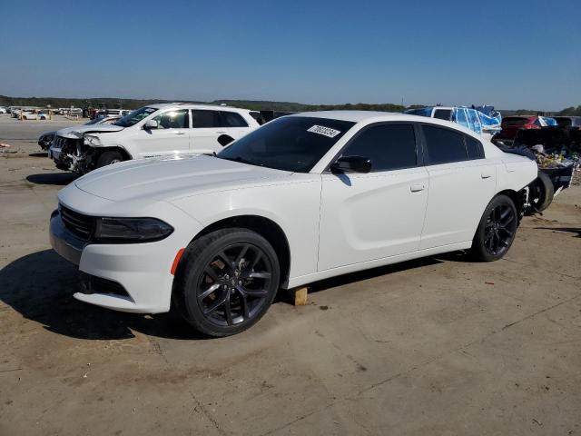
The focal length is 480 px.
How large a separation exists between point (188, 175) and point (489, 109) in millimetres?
22993

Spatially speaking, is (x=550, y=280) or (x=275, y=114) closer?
(x=550, y=280)

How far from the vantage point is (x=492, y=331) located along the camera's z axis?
145 inches

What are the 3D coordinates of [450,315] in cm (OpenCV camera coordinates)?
(131, 80, 394)

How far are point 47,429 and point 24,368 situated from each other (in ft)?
2.17

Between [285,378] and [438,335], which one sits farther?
[438,335]

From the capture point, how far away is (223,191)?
3.22m

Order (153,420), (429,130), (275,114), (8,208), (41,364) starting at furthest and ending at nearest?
(275,114) → (8,208) → (429,130) → (41,364) → (153,420)

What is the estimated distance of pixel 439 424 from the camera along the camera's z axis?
257 centimetres

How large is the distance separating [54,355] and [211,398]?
113 cm

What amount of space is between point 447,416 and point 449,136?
2947 millimetres

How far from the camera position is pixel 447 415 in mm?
2650

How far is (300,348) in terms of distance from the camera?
3.30 meters

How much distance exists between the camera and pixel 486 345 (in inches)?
136

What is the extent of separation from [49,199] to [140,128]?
237cm

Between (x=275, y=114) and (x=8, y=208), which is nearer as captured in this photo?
(x=8, y=208)

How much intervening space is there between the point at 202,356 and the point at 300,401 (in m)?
0.76

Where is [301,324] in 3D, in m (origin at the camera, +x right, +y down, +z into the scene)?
(0.09, 0.81, 3.66)

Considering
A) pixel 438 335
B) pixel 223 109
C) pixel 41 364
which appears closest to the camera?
pixel 41 364

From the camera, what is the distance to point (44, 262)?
4.70m

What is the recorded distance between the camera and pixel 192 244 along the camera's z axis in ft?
10.3

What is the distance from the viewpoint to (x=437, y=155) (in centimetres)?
456

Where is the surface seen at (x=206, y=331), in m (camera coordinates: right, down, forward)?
(-0.57, 0.77, 3.26)
